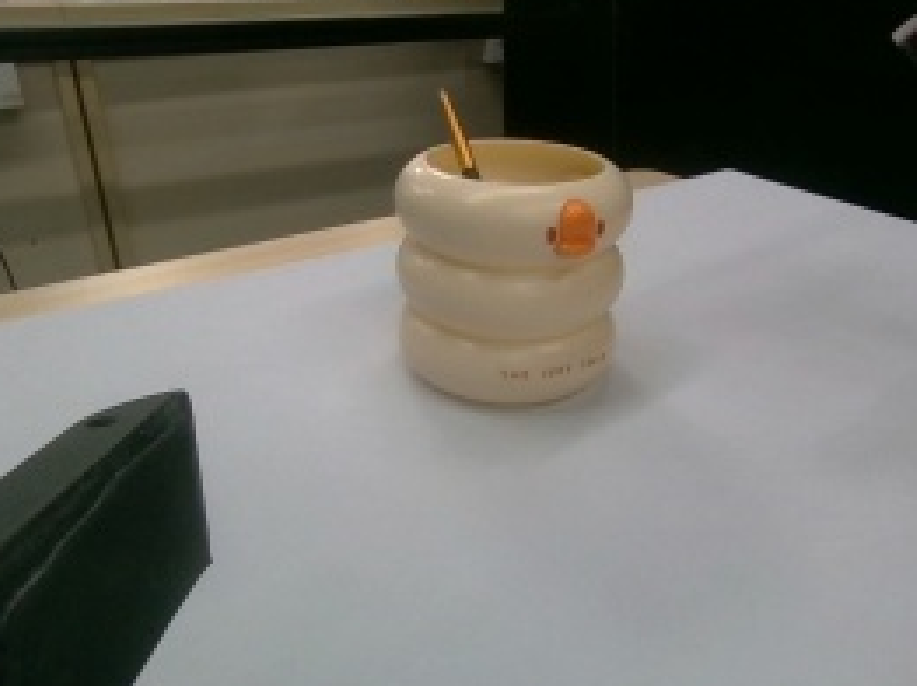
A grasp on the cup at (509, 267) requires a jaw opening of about 0.096 meters.
